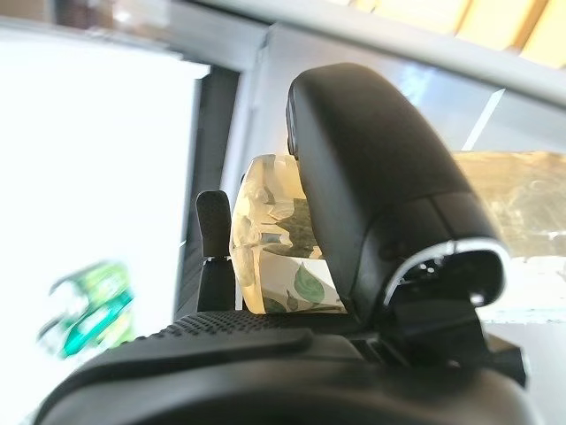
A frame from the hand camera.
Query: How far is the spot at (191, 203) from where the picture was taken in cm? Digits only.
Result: 53.8
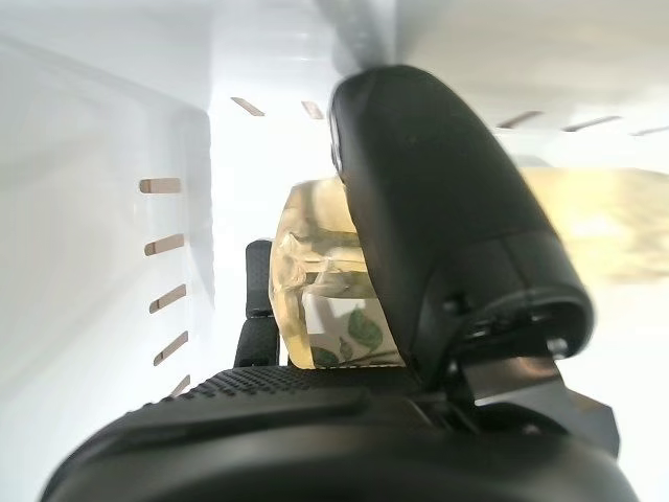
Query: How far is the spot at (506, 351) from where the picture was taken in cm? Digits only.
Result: 4.9
